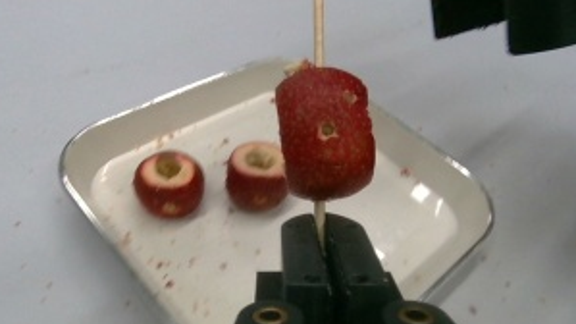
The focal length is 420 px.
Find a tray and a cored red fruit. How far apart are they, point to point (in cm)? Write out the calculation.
Tray: at (195, 257), depth ≈ 17.0 cm
Cored red fruit: at (322, 99), depth ≈ 8.3 cm
Offset in the image plane ≈ 5.6 cm
Depth offset = 17.0 - 8.3 = 8.7 cm
Straight-line distance = √(offset in the image plane² + depth offset²) = √(5.6² + 8.7²) = 10.3 cm
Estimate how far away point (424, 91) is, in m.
0.270
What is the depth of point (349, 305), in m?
0.074
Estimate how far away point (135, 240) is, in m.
0.172
